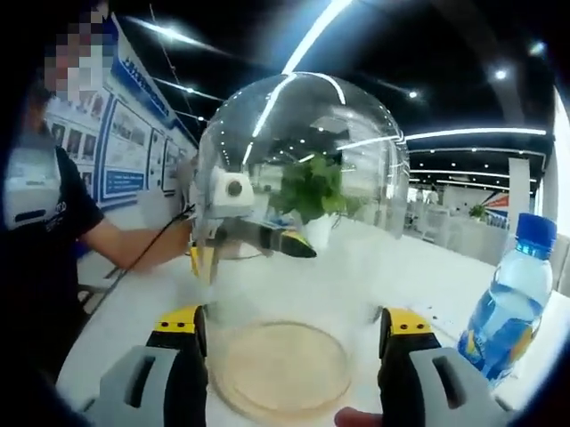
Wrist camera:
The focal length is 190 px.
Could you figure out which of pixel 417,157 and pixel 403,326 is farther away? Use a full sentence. Out of pixel 417,157 and pixel 403,326, the one further from the camera is pixel 417,157.
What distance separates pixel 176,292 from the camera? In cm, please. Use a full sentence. Pixel 176,292 lies at roughly 29.6 centimetres from the camera.
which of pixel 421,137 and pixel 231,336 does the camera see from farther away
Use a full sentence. From the camera's viewpoint, the farther of pixel 421,137 and pixel 231,336 is pixel 421,137.
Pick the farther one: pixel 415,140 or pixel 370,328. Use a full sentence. Between pixel 415,140 and pixel 370,328, the more distant from the lens is pixel 415,140.
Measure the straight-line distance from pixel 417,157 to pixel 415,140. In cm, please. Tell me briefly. Straight-line distance, pixel 417,157 to pixel 415,140: 91.9 centimetres.
